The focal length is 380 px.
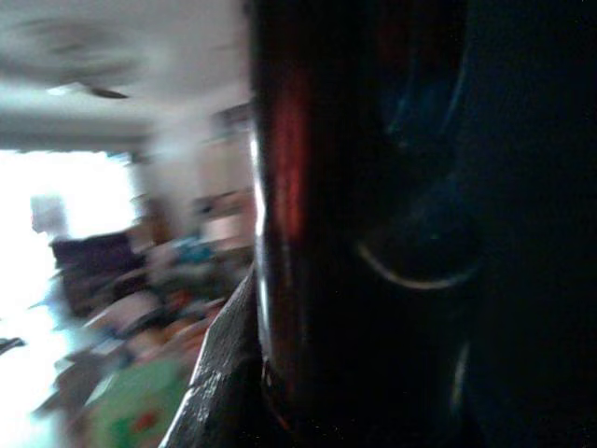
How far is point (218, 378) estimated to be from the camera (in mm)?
60

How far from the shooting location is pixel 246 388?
2.38 inches

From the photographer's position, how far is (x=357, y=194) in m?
0.07

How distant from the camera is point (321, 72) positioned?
0.221 feet

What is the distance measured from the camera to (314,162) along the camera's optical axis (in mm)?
71

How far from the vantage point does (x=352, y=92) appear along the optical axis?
69mm

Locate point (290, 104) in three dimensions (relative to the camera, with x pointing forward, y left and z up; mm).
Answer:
(70, 2, 22)

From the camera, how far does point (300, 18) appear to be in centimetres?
6.6

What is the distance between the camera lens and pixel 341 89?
68mm

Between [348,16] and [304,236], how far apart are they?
0.129ft

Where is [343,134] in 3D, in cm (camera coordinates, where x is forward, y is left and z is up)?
(7.0, -0.7, 1.6)

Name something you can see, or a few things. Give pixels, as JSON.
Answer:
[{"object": "red handle", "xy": [284, 186]}]
